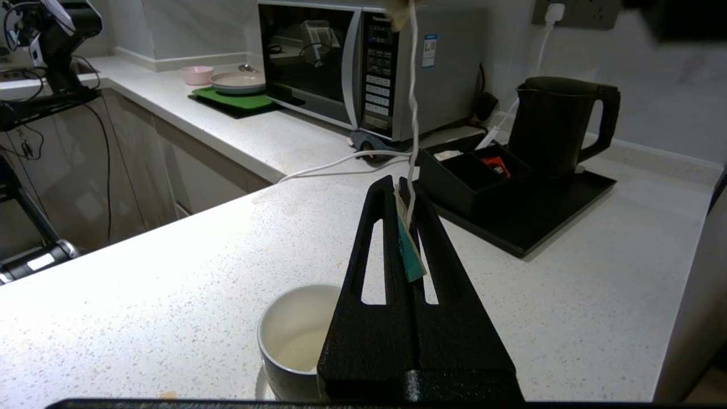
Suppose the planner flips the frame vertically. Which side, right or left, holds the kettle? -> Right
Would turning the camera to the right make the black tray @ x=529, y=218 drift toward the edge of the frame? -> No
